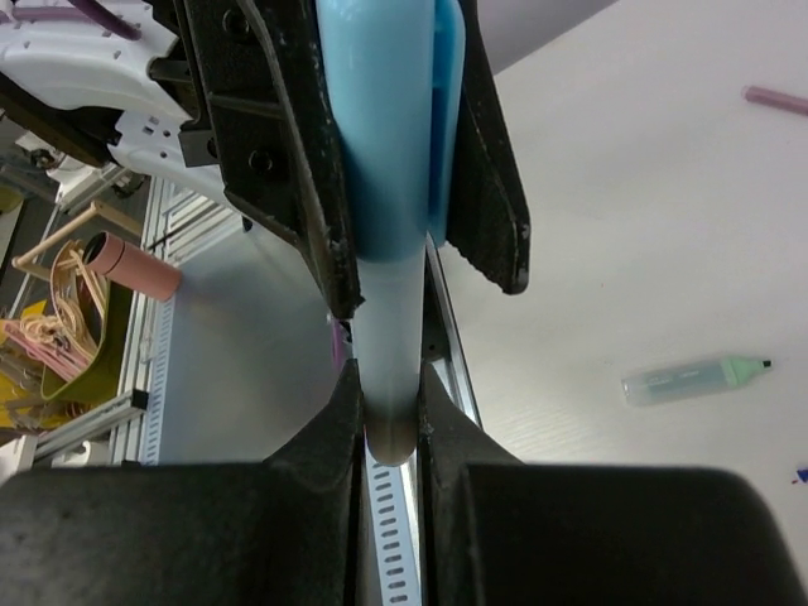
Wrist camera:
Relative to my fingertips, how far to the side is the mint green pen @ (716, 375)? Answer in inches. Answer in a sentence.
The arm's lateral step to align the jaws with the mint green pen @ (716, 375) is 9.6 inches to the right.

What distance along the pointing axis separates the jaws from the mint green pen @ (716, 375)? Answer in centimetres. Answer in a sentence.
For the fingertips to be even with the mint green pen @ (716, 375), the arm must advance 11.9 centimetres.

